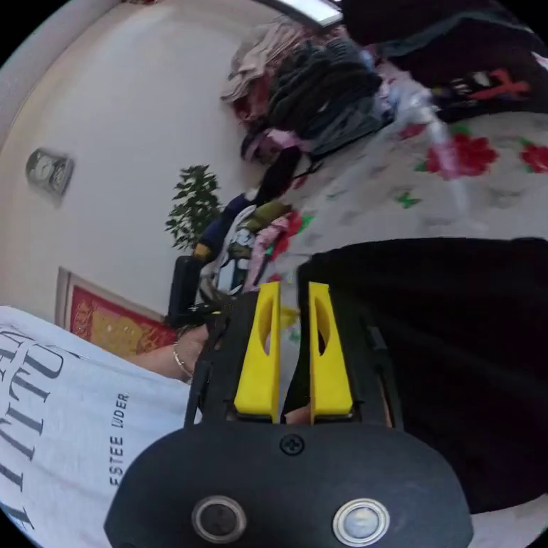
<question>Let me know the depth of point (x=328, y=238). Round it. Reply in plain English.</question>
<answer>Close to 0.51m.</answer>
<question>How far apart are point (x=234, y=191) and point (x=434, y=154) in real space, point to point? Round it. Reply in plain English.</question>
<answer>~1.40m</answer>
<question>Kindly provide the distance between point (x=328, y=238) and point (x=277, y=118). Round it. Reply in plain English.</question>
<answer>Close to 0.50m.</answer>
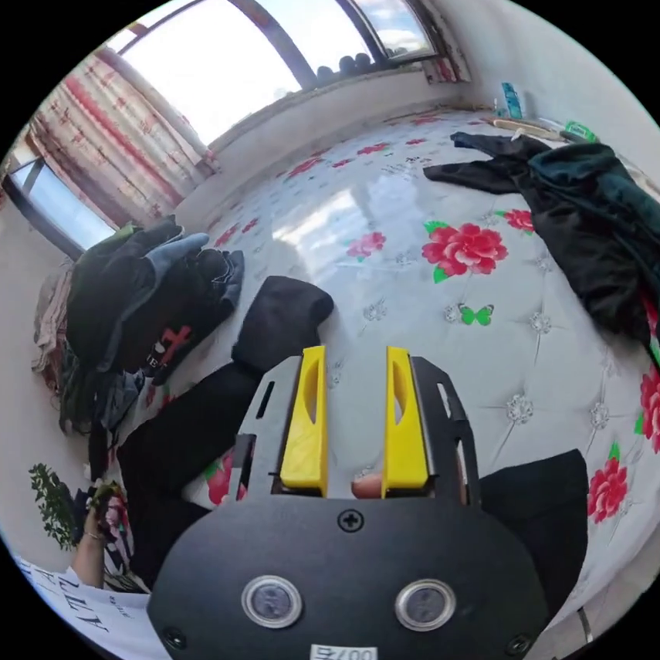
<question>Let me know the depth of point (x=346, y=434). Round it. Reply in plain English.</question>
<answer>Close to 0.28m.</answer>
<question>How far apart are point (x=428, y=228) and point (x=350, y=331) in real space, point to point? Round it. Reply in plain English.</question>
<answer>~0.29m</answer>
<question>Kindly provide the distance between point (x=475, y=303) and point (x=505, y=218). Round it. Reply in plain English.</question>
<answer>Close to 0.26m.</answer>
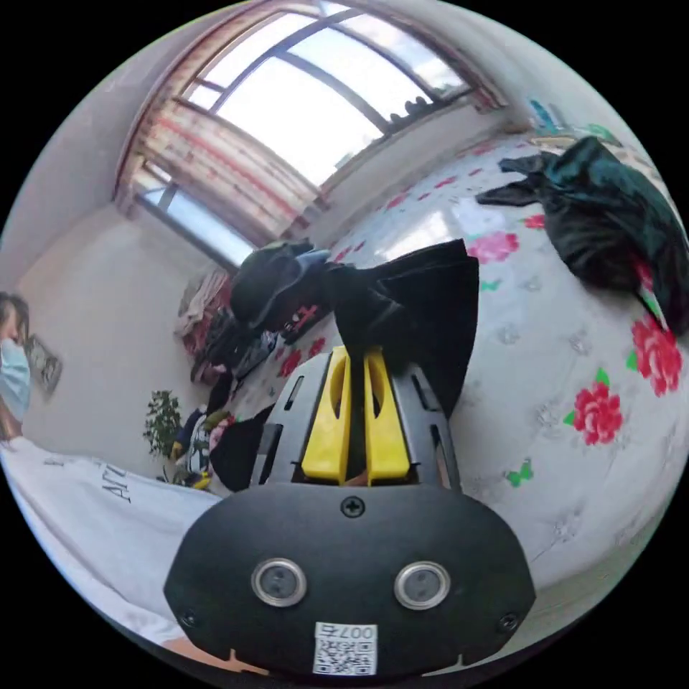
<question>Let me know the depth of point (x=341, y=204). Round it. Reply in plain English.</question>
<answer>Close to 1.56m.</answer>
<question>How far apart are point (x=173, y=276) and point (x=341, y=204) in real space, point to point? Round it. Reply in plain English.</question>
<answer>~1.99m</answer>
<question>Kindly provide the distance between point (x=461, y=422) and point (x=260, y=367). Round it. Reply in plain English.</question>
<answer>Close to 1.14m.</answer>
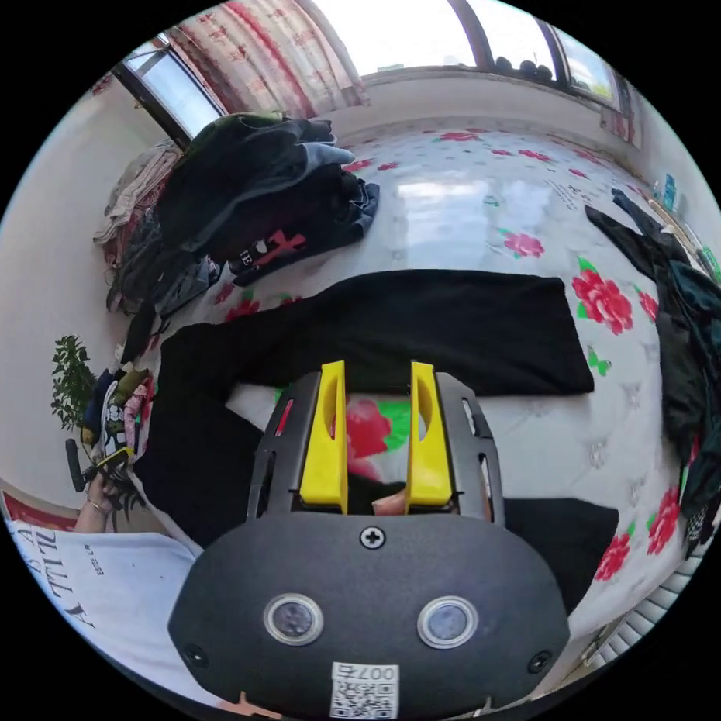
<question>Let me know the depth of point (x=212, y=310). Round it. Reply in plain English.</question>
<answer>Close to 0.64m.</answer>
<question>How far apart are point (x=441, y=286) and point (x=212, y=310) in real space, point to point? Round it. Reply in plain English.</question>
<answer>~0.71m</answer>
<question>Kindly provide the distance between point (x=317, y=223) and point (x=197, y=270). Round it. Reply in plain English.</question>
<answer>Close to 0.55m.</answer>
